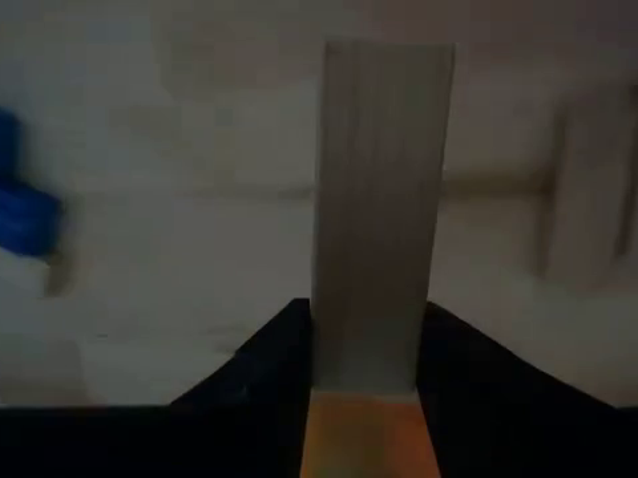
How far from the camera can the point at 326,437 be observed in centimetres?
21.3

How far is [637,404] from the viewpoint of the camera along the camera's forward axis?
19.3 centimetres

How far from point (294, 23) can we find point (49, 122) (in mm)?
145

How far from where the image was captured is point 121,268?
24.7 cm

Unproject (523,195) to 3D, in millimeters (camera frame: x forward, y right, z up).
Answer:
(184, 88, 19)

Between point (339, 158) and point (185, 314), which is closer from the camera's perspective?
point (339, 158)

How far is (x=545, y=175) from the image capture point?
18.0cm

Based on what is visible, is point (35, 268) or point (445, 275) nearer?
point (445, 275)

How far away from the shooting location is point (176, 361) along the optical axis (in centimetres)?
25.3

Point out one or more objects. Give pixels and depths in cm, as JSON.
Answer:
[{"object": "tan plank", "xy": [380, 211], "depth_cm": 8.8}]

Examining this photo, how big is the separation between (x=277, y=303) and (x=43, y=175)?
15.1cm

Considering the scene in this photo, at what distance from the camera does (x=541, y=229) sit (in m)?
0.186

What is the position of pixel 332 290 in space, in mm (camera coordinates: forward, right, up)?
(92, 3, -11)

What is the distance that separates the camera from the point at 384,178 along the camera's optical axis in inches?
3.40

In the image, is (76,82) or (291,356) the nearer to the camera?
(291,356)

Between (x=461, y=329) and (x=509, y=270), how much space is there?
12.2cm

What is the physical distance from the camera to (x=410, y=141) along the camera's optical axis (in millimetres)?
85

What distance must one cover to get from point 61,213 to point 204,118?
0.107 m
